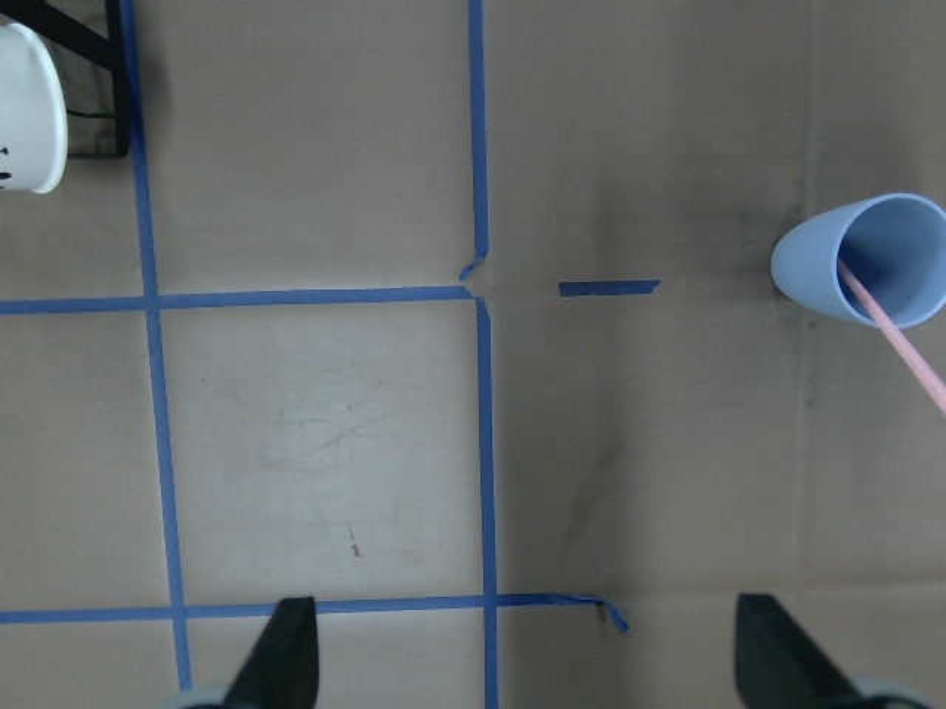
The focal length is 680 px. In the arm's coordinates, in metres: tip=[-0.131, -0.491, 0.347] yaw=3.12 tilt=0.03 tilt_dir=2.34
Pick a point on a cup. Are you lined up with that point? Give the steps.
Cup: at (866, 263)
Where the gripper would land: (484, 376)
Error right in the picture ≈ 0.264 m
Error up in the picture ≈ 0.081 m
Picture right, in the arm's axes = (cos(yaw), sin(yaw)) = (cos(3.12), sin(3.12)) = (-1.000, 0.022)
Picture up, in the arm's axes = (-sin(yaw), cos(yaw)) = (-0.022, -1.000)
Move = error right × picture right + error up × picture up = 0.264 × (-1.000, 0.022) + 0.081 × (-0.022, -1.000) = (-0.266, -0.075) m
Goal = tip + move = (-0.131, -0.491) + (-0.266, -0.075) = (-0.397, -0.566) m
Distance to move = √((-0.266)² + (-0.075)²) = 0.276 m
Lined up (within 0.02 m)? 0.276 ≥ 0.02, so no
